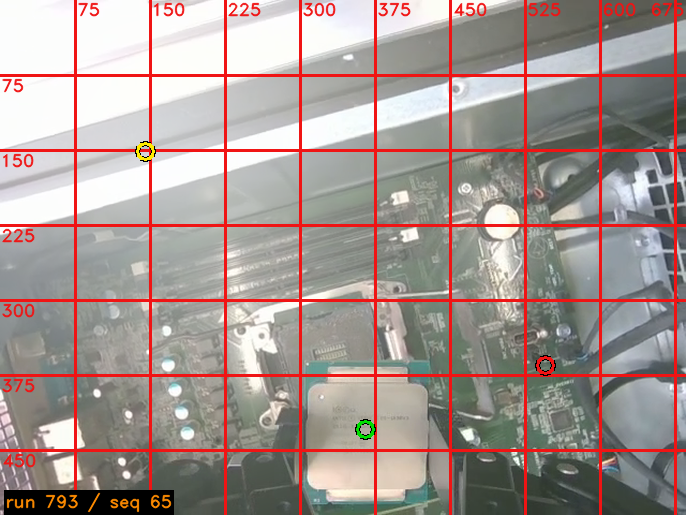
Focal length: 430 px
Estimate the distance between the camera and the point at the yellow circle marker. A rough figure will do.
4 inches.
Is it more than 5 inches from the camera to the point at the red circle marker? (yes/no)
Yes.
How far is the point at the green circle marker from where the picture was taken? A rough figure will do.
6 inches.
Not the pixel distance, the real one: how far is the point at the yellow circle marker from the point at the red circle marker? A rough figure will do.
9 inches.
